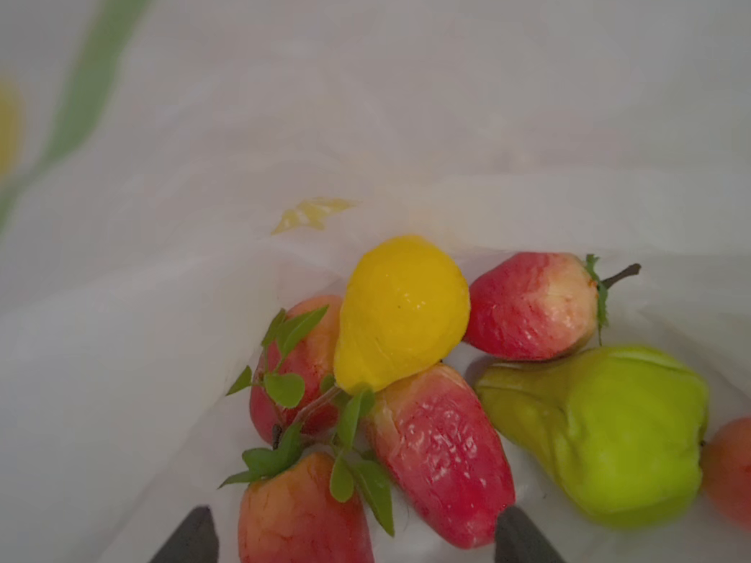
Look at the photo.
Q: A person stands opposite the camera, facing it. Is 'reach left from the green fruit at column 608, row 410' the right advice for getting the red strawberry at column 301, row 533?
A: no
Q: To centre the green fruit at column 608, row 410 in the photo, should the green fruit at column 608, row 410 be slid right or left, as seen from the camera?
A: left
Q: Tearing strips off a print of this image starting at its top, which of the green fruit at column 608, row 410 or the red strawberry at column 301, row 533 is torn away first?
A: the green fruit
